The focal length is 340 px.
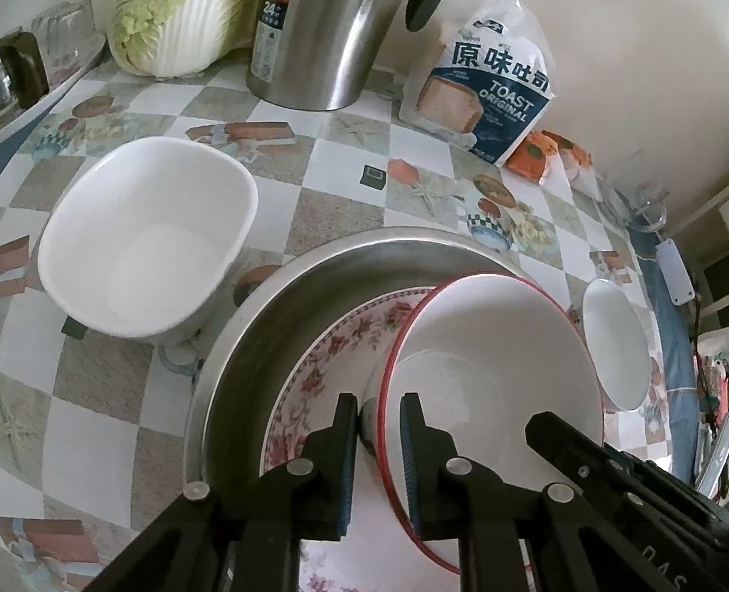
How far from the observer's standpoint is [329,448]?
0.285 ft

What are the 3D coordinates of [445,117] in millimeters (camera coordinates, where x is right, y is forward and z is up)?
(80, 298, 183)

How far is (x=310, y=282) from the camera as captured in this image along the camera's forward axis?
0.14 meters

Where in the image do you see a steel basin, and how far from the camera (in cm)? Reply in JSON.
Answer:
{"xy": [281, 298], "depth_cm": 13.1}

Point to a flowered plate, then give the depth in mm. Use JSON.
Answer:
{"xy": [319, 363], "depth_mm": 133}

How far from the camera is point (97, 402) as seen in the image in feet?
0.45

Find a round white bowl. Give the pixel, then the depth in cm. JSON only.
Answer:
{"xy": [613, 347], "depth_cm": 24.1}

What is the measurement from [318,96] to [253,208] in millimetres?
198

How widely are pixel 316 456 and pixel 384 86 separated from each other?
0.40 m

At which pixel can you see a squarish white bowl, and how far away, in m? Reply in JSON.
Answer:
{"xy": [150, 238], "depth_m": 0.187}

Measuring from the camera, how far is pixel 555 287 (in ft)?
0.94

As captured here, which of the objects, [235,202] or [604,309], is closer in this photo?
[235,202]

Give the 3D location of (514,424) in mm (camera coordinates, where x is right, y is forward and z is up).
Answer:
(76, 148, -64)

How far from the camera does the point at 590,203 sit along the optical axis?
400 millimetres

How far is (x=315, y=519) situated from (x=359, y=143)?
0.29 meters

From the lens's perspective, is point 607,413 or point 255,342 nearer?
point 255,342

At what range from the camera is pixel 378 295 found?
15.1cm

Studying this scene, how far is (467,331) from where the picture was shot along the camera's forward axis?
0.496ft

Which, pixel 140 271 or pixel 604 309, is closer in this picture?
pixel 140 271

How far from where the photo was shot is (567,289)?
0.29 meters

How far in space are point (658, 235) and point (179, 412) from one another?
0.74 metres
